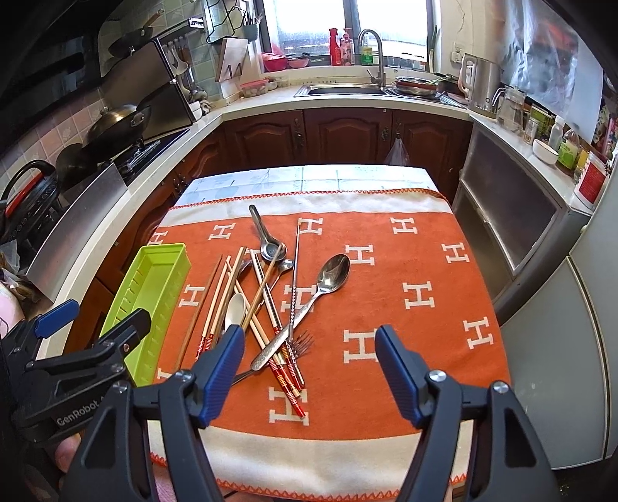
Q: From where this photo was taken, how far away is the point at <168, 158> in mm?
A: It's 536 millimeters away.
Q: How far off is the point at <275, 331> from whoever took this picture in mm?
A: Roughly 296 millimeters.
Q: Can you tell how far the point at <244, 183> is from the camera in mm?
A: Looks like 558 millimeters.
